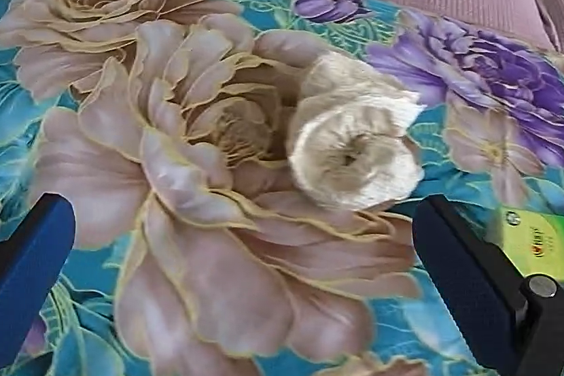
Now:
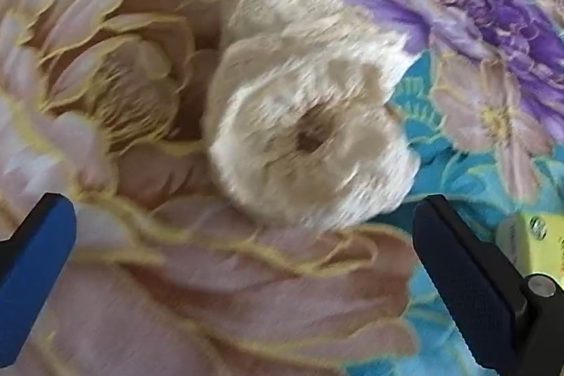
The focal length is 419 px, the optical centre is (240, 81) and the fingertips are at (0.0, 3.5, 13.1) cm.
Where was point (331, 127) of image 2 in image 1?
[363, 149]
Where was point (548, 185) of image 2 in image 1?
[537, 198]
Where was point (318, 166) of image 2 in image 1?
[353, 171]
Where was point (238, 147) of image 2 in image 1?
[306, 160]
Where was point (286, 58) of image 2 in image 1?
[334, 107]
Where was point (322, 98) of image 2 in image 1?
[358, 132]
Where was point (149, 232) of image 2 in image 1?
[250, 211]
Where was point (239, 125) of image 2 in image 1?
[307, 147]
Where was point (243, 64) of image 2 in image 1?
[309, 111]
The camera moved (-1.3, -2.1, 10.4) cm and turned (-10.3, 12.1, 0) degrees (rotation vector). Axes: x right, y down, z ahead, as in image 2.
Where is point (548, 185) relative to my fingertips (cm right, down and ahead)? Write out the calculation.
Match in image 1: (537, 198)
Lens distortion: noticeable, but triangulation still works here
Without the rotation = (537, 198) rotated by (10.3, -12.1, 0) degrees = (413, 111)
Disparity in x = 413 − 548 = -135 px
Pixels from centre = 413 − 240 = 173 px
Depth = (focal length × move right − pixels from centre × move ahead) / disparity = (419 × (-1.3) − 173 × 10.4) / (-135) = (-544.7 − 1799.2) / (-135) = -2343.9 / (-135) = 17.4 cm
Right of the camera ≈ 16.4 cm
Down from the camera ≈ 5.5 cm
Offset = (right, down, depth) − fingertips = (16.4, 5.5, 17.4) − (0.0, 3.5, 13.1) = (16.4, 2.0, 4.3) cm
Between the fingers? no
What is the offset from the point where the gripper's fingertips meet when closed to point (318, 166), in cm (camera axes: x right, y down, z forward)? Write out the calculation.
Match in image 1: (353, 171)
Lens distortion: small
Without the rotation = (353, 171) rotated by (10.3, -12.1, 0) degrees = (260, 92)
Disparity in y = 92 − 166 = -74 px
Pixels from centre = 92 − 81 = 11 px
Depth = (focal length × move down − pixels from centre × move ahead) / disparity = (419 × (-2.1) − 11 × 10.4) / (-74) = (-879.9 − 114.4) / (-74) = -994.3 / (-74) = 13.4 cm
Right of the camera = (x − centre x) × depth / focal length = (318 − 240) × 13.4 / 419 = 2.5 cm
Down from the camera = (y − centre y) × depth / focal length = (166 − 81) × 13.4 / 419 = 2.7 cm
Offset = (right, down, depth) − fingertips = (2.5, 2.7, 13.4) − (0.0, 3.5, 13.1) = (2.5, -0.8, 0.3) cm
Between the fingers? maybe
